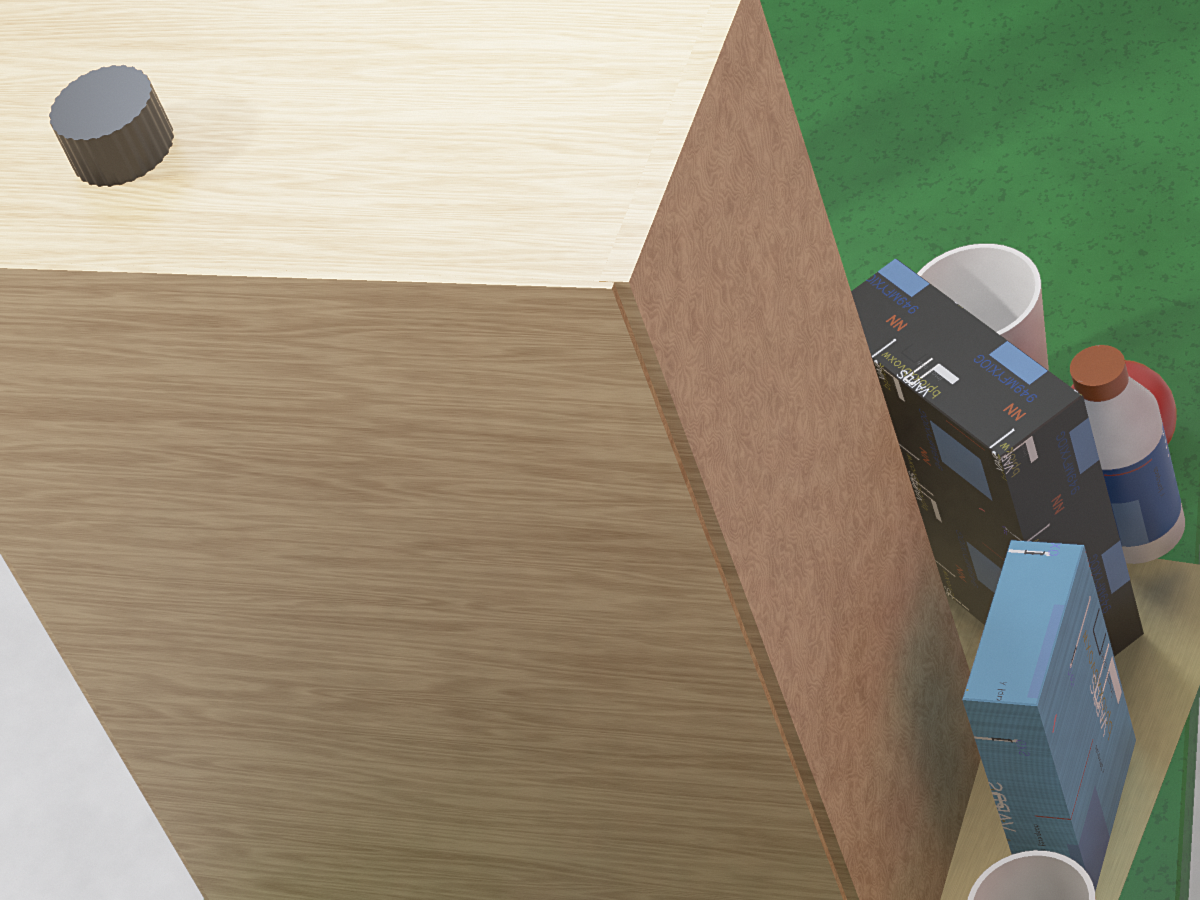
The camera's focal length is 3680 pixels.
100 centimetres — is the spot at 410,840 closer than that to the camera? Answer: No
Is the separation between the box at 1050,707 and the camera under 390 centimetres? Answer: Yes
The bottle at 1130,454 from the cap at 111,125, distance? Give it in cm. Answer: 65 centimetres
